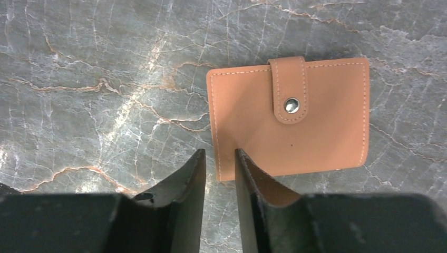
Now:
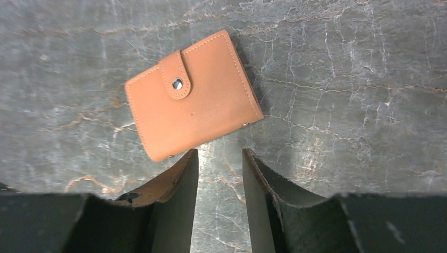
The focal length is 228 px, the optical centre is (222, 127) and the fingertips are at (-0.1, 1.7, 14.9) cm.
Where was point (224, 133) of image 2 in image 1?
[313, 171]
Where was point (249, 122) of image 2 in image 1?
[344, 168]
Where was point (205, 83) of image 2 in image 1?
[323, 116]
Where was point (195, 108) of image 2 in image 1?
[299, 139]
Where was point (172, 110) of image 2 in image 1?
[270, 132]
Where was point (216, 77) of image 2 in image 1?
[337, 113]
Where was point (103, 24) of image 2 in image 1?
out of view
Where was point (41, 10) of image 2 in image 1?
out of view
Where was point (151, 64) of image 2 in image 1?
[241, 51]
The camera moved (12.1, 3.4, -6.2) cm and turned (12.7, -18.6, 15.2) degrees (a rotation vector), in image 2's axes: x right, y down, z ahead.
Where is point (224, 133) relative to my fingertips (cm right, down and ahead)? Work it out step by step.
Match in image 1: (313, 171)
Lens distortion: small
Without the rotation = (313, 171) rotated by (-12.7, 18.6, -15.2) degrees = (446, 198)
Shift in x = 446 - 224 = 222 px
Pixels from centre = 446 - 222 = 224 px
Depth = (focal length × move right - pixels from centre × move ahead) / shift = (228 × 12.1 - 224 × (-6.2)) / 222 = (2758.8 - (-1388.8)) / 222 = 4147.6 / 222 = 18.7 cm
Right of the camera = (x - centre x) × depth / focal length = (224 - 222) × 18.7 / 228 = 0.2 cm
Down from the camera = (y - centre y) × depth / focal length = (133 - 127) × 18.7 / 228 = 0.5 cm
Offset = (right, down, depth) - fingertips = (0.2, 0.5, 18.7) - (-0.1, 1.7, 14.9) = (0.3, -1.2, 3.8) cm
Between the fingers? no
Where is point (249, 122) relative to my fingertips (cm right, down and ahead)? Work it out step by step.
Match in image 1: (344, 168)
Lens distortion: small
Without the rotation = (344, 168) rotated by (-12.7, 18.6, -15.2) degrees = (495, 185)
Shift in x = 495 - 249 = 246 px
Pixels from centre = 495 - 222 = 273 px
Depth = (focal length × move right - pixels from centre × move ahead) / shift = (228 × 12.1 - 273 × (-6.2)) / 246 = (2758.8 - (-1692.6)) / 246 = 4451.4 / 246 = 18.1 cm
Right of the camera = (x - centre x) × depth / focal length = (249 - 222) × 18.1 / 228 = 2.1 cm
Down from the camera = (y - centre y) × depth / focal length = (122 - 127) × 18.1 / 228 = -0.4 cm
Offset = (right, down, depth) - fingertips = (2.1, -0.4, 18.1) - (-0.1, 1.7, 14.9) = (2.2, -2.1, 3.2) cm
Between the fingers? no
